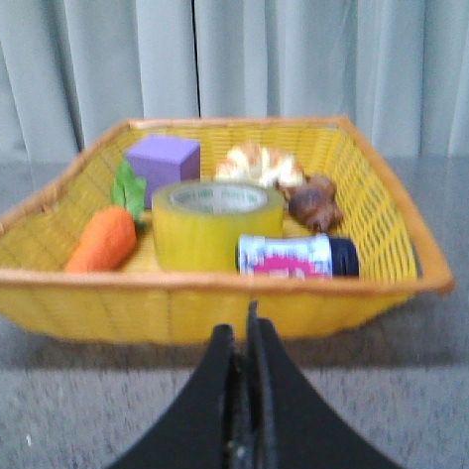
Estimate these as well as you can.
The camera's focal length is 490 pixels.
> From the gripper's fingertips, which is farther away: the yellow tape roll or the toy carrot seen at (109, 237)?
toy carrot
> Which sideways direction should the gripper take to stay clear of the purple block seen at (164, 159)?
right
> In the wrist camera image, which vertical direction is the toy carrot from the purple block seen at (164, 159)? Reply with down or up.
down
